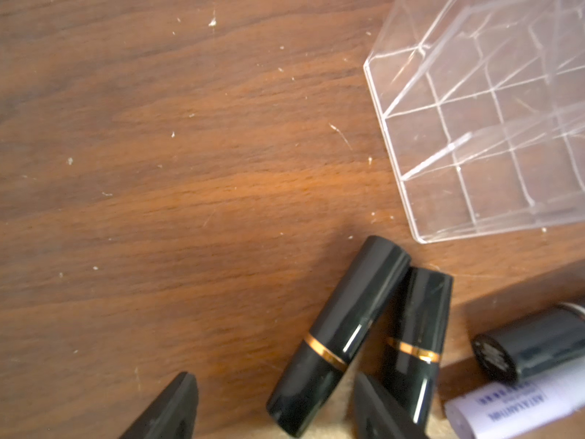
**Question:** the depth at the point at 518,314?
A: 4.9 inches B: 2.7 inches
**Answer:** A

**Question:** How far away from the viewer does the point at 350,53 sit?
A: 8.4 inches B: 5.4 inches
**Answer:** B

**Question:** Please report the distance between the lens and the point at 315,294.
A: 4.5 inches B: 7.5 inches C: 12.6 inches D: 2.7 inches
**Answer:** A

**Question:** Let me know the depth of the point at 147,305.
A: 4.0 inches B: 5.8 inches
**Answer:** A

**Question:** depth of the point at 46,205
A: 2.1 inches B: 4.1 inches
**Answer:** B

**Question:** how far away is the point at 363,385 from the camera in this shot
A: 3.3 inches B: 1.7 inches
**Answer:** A

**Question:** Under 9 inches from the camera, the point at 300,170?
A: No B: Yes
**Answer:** B

